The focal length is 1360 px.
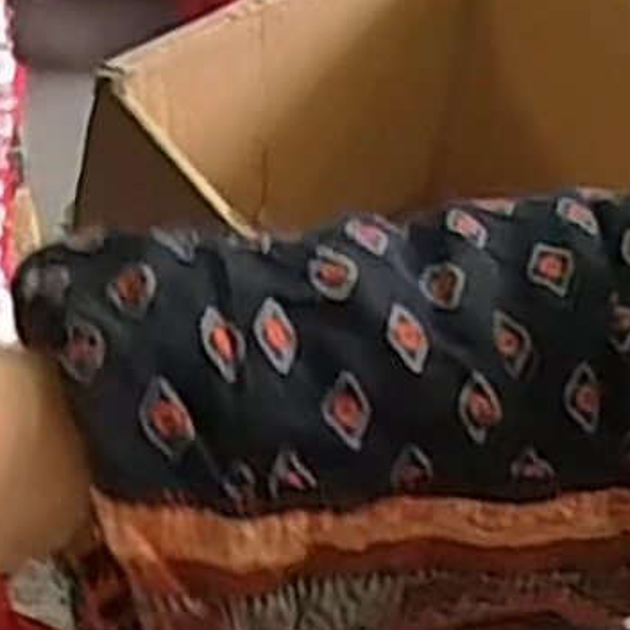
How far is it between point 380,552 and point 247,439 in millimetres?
48

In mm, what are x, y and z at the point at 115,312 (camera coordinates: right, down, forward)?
(-42, -1, 283)

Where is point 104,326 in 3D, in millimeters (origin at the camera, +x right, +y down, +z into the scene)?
(-43, 2, 276)

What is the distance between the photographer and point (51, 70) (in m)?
1.653

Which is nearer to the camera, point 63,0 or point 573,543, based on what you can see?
point 573,543

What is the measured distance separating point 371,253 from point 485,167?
2.206 feet

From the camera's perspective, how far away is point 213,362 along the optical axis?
28.2cm

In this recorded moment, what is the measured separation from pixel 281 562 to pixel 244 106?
663mm

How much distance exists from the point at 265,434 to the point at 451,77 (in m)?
0.678

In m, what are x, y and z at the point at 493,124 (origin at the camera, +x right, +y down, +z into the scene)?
(0.123, -0.133, 0.951)

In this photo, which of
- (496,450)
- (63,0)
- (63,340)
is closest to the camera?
(63,340)

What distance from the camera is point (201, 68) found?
0.892 meters

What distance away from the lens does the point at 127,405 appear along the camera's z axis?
0.273 meters

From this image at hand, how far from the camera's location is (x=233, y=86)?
0.911 m

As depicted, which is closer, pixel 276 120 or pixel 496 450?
pixel 496 450

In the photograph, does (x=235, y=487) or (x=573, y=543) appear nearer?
(x=235, y=487)

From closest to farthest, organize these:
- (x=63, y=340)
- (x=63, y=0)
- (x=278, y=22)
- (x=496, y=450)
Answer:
1. (x=63, y=340)
2. (x=496, y=450)
3. (x=278, y=22)
4. (x=63, y=0)

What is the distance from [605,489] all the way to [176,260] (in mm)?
114

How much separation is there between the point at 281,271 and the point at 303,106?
0.649 metres

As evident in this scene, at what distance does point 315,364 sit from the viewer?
11.58 inches

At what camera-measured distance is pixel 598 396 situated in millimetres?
319

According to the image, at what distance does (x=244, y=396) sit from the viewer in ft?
0.927

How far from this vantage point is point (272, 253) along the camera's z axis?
1.005ft
